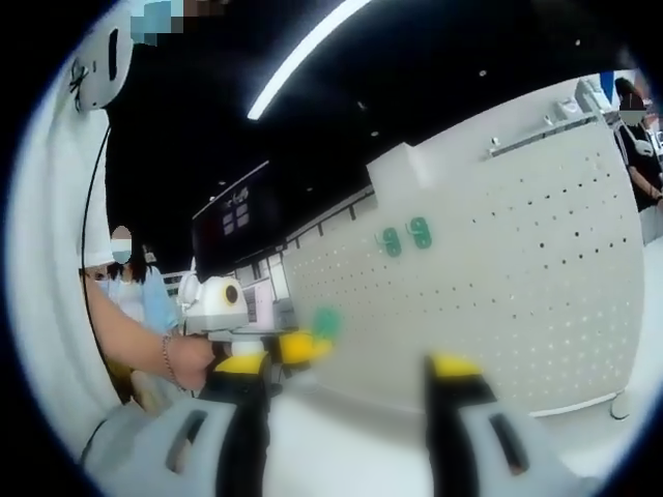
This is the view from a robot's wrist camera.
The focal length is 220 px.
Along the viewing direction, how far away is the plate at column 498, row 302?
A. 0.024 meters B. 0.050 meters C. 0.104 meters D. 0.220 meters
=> D
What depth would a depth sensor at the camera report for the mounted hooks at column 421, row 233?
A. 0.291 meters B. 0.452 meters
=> A
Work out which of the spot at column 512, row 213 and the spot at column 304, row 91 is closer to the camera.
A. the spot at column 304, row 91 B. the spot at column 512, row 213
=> B
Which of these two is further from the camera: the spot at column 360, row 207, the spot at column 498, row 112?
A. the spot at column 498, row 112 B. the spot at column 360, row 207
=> B
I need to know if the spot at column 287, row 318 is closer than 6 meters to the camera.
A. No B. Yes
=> B
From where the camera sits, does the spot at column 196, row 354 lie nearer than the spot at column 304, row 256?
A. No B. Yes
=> B
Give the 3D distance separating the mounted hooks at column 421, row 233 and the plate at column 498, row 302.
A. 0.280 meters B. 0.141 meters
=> B
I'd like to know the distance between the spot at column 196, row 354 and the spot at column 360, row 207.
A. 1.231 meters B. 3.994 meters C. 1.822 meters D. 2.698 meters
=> B
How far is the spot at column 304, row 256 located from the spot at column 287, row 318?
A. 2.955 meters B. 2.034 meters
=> A
